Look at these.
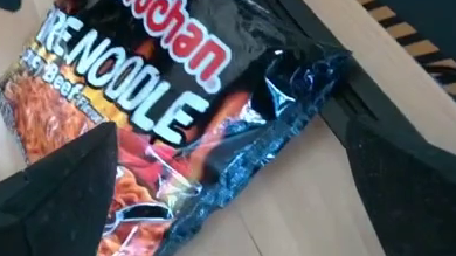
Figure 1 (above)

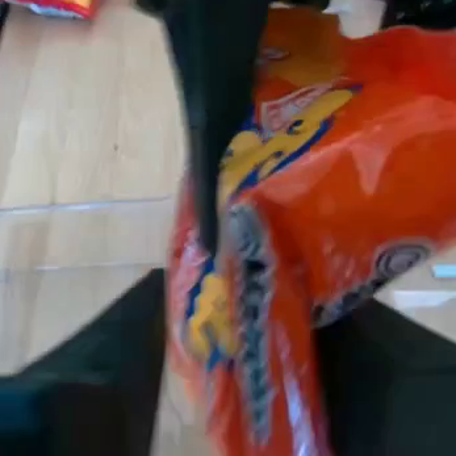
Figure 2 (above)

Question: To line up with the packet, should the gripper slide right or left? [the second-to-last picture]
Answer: left

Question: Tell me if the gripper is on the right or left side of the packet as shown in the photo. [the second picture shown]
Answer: right

